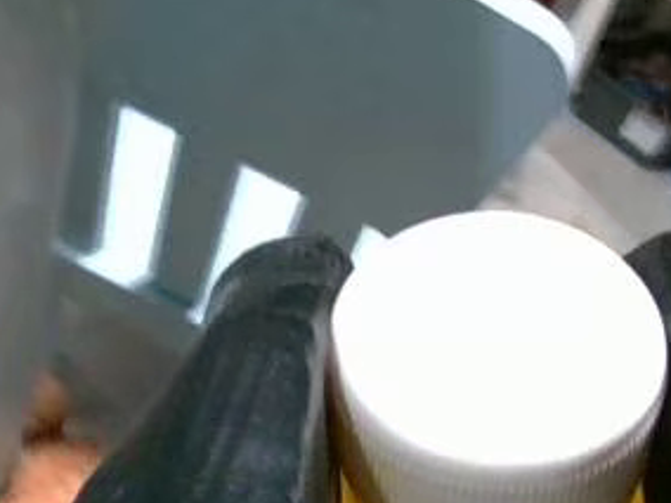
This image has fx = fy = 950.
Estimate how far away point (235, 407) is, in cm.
6.6
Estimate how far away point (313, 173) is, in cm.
54.3
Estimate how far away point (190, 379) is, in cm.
7.0
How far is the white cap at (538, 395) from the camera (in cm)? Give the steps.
Real size: about 2.5 cm
Opposite edges: (343, 395), (660, 395)
Size in the image = 660 - 343 = 317 px
Distance = focal length * real size / size in the image = 950 * 2.5 / 317 = 7.5 cm
